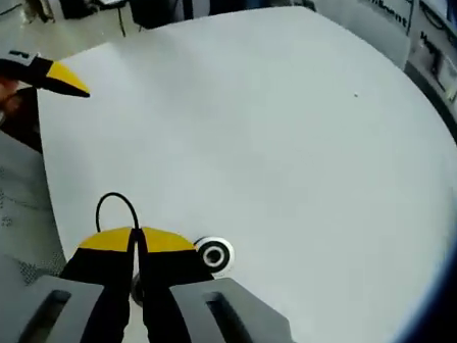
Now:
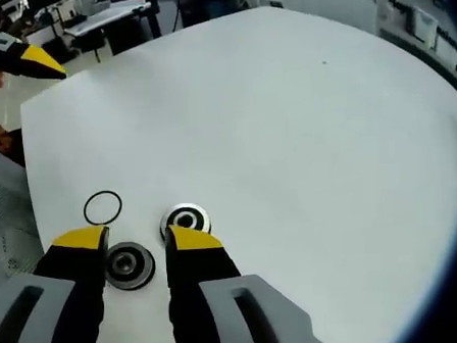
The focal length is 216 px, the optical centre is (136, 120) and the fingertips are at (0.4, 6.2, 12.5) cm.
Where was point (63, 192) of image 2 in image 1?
[80, 184]
